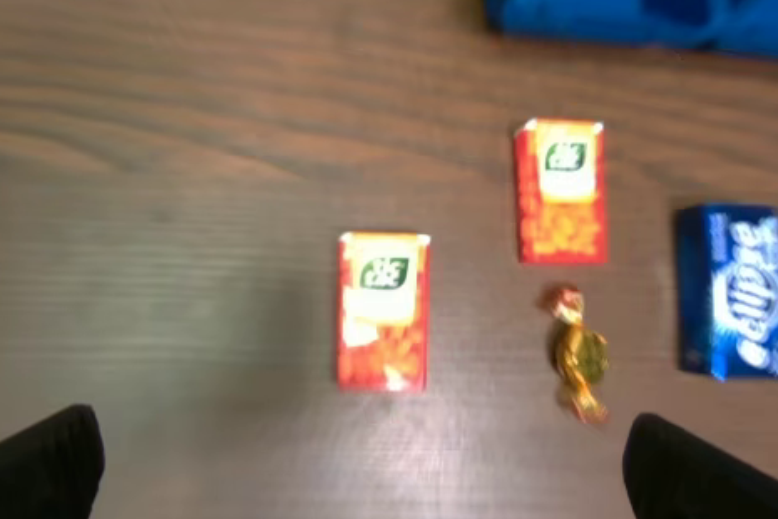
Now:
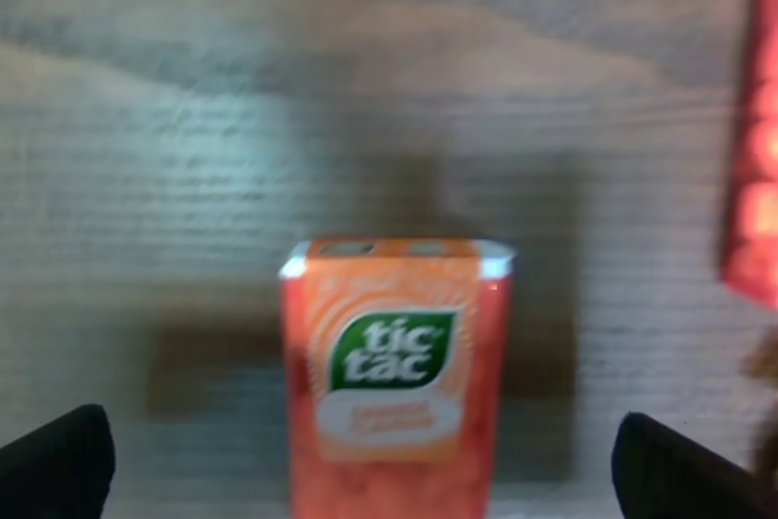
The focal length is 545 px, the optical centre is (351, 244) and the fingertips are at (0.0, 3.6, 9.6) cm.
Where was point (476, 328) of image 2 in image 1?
[417, 265]
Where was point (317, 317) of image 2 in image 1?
[354, 258]
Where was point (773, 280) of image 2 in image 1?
[532, 252]
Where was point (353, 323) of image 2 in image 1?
[369, 261]
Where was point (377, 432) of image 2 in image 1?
[378, 310]
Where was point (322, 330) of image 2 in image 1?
[356, 263]
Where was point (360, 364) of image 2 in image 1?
[371, 277]
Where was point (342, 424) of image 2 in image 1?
[364, 303]
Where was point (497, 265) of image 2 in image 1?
[425, 238]
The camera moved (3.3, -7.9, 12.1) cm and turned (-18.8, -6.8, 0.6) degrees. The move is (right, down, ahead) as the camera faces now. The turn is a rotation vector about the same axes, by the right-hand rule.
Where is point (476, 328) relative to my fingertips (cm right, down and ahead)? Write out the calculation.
Same point in image 1: (417, 265)
Lens distortion: small
Corrected for the turn = (417, 265) rotated by (18.8, 6.8, -0.6) degrees = (488, 79)
Shift in y = 79 - 328 = -249 px
Pixels from centre = 79 - 244 = -165 px
Depth = (focal length * move down - pixels from centre * move ahead) / shift = (545 * (-7.9) - (-165) * 12.1) / (-249) = (-4305.5 - (-1996.5)) / (-249) = -2309 / (-249) = 9.3 cm
Right of the camera = (x - centre x) * depth / focal length = (476 - 351) * 9.3 / 545 = 2.1 cm
Down from the camera = (y - centre y) * depth / focal length = (328 - 244) * 9.3 / 545 = 1.4 cm
From the fingertips = (right, down, depth) - fingertips = (2.1, 1.4, 9.3) - (0.0, 3.6, 9.6) = (2.1, -2.2, -0.3) cm
Between the fingers? no
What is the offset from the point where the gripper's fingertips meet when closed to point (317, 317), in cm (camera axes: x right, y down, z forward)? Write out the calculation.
Same point in image 1: (354, 258)
Lens distortion: small
Corrected for the turn = (354, 258) rotated by (18.8, 6.8, -0.6) degrees = (421, 73)
Shift in y = 73 - 317 = -244 px
Pixels from centre = 73 - 244 = -171 px
Depth = (focal length * move down - pixels from centre * move ahead) / shift = (545 * (-7.9) - (-171) * 12.1) / (-244) = (-4305.5 - (-2069.1)) / (-244) = -2236.4 / (-244) = 9.2 cm
Right of the camera = (x - centre x) * depth / focal length = (317 - 351) * 9.2 / 545 = -0.6 cm
Down from the camera = (y - centre y) * depth / focal length = (317 - 244) * 9.2 / 545 = 1.2 cm
From the fingertips = (right, down, depth) - fingertips = (-0.6, 1.2, 9.2) - (0.0, 3.6, 9.6) = (-0.6, -2.4, -0.4) cm
Between the fingers? no
